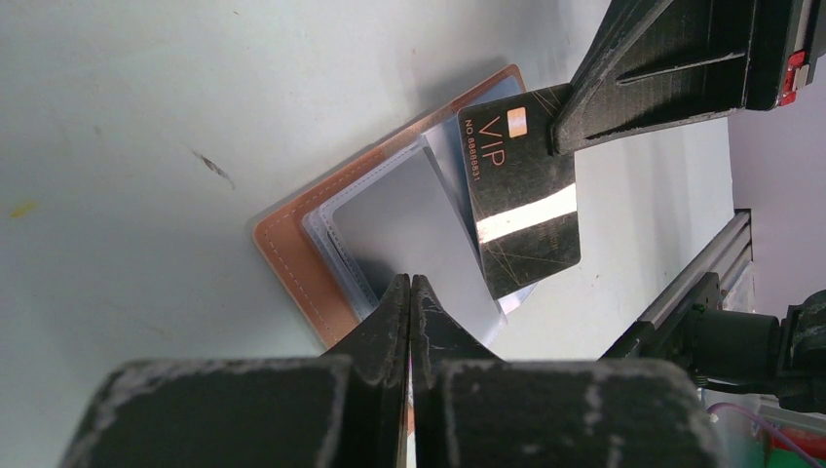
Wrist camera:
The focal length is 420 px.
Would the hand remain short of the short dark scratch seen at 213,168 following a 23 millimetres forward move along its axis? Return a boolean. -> false
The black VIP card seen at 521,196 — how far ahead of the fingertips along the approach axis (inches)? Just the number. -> 2
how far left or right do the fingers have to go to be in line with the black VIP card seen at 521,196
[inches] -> 2 right
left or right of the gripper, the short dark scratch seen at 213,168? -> left
